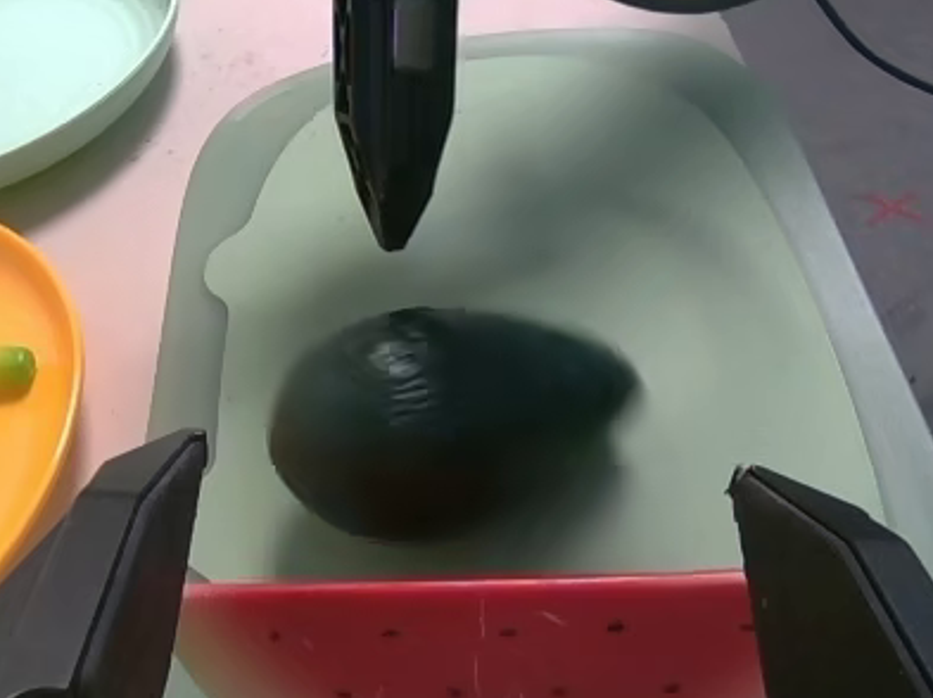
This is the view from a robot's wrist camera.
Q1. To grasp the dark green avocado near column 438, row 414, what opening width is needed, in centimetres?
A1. The dark green avocado near column 438, row 414 is roughly 5.9 cm across.

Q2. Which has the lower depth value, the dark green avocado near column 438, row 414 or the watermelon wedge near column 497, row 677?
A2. Between the dark green avocado near column 438, row 414 and the watermelon wedge near column 497, row 677, the one closer to the camera is the watermelon wedge.

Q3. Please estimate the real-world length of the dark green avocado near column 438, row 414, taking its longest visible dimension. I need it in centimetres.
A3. Measured along its longest side, the dark green avocado near column 438, row 414 is about 9.0 cm.

